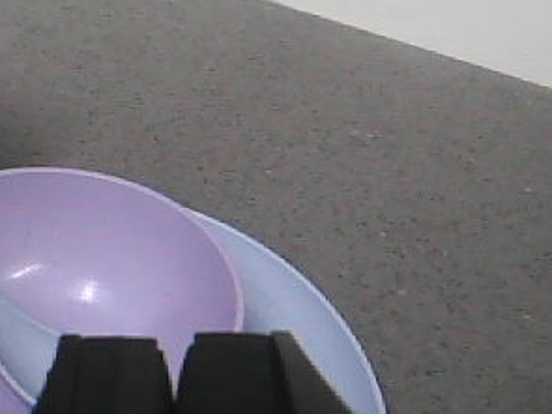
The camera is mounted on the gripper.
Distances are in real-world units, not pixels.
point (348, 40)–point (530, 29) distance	118 millimeters
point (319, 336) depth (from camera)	374 millimeters
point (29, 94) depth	517 millimeters
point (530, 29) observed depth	634 millimeters
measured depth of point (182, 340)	346 millimeters
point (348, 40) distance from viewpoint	653 millimeters
